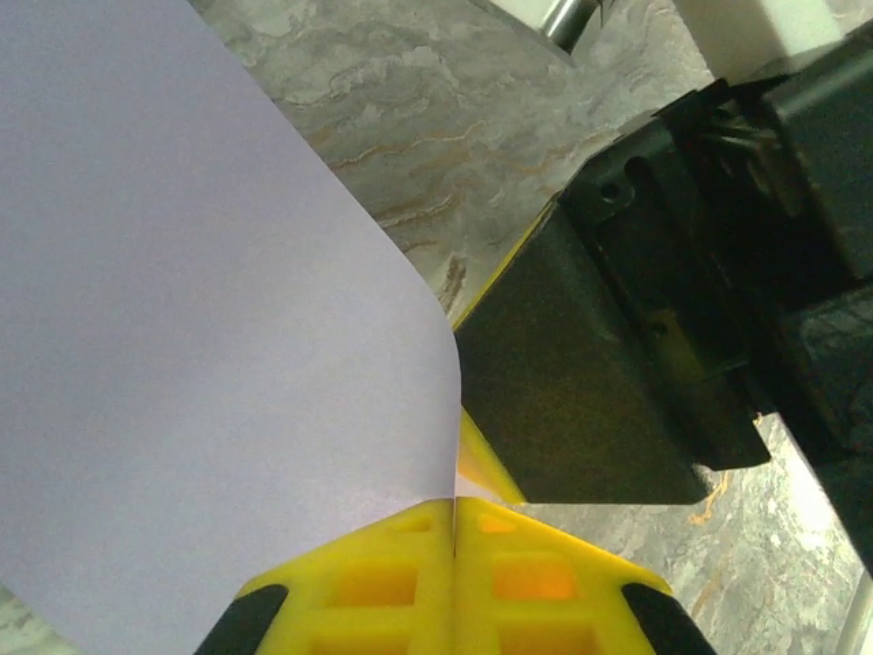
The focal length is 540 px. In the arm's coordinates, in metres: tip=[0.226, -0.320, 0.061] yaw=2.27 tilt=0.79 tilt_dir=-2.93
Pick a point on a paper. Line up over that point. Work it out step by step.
Paper: pixel (232, 388)
Going straight down, the gripper lands at: (372, 507)
Gap right in the picture ≈ -0.036 m
Gap up in the picture ≈ 0.028 m
Picture right, in the arm's axes = (cos(yaw), sin(yaw)) = (cos(2.27), sin(2.27)) = (-0.644, 0.765)
Picture up, in the arm's axes = (-sin(yaw), cos(yaw)) = (-0.765, -0.644)
Move = gap right · picture right + gap up · picture up = -0.036 · (-0.644, 0.765) + 0.028 · (-0.765, -0.644) = (0.002, -0.046) m
Goal = tip + move = (0.226, -0.320) + (0.002, -0.046) = (0.228, -0.366) m
Distance to move = √(0.002² + (-0.046)²) = 0.046 m
Lined up to begin with (within 0.02 m)? 0.046 ≥ 0.02, so no
